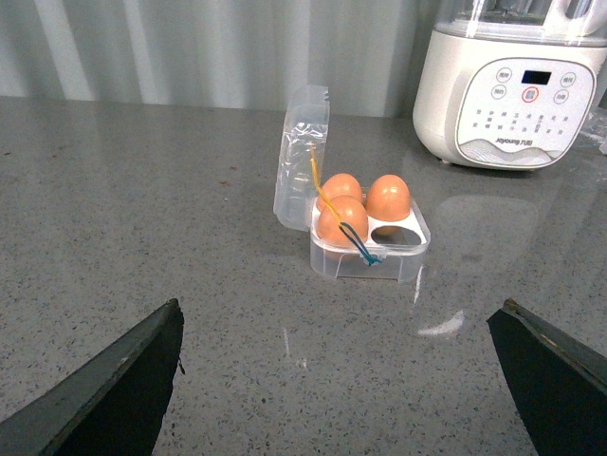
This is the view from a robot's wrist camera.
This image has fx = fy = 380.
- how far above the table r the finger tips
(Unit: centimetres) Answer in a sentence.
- The drop is 13 centimeters.
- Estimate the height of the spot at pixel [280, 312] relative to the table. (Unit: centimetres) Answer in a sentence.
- It's 0 centimeters up.
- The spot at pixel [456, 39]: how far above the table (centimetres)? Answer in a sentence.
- Its height is 16 centimeters.
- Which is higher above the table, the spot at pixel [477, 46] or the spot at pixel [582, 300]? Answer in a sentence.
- It's the spot at pixel [477, 46].
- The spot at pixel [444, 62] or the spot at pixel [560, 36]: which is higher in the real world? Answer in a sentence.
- It's the spot at pixel [560, 36].
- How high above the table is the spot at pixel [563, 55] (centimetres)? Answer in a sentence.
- Its height is 16 centimeters.
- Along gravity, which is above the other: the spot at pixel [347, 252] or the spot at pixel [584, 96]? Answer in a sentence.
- The spot at pixel [584, 96] is higher.
